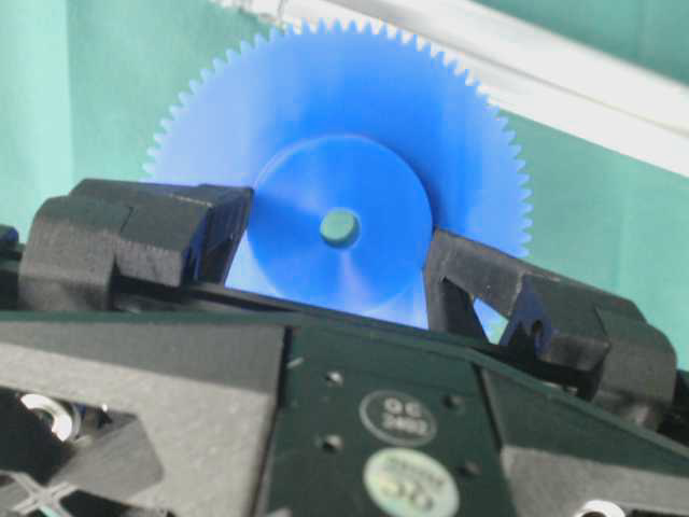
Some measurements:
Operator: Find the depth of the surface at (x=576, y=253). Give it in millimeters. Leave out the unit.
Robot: 285
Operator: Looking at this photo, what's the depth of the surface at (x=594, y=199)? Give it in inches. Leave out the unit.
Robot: 11.0
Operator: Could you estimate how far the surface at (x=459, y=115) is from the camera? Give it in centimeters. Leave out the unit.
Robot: 17.8
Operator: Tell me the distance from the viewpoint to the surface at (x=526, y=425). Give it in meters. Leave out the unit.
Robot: 0.094
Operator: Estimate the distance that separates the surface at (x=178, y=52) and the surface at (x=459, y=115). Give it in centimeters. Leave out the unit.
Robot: 13.5
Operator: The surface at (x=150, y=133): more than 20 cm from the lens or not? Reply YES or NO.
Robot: YES
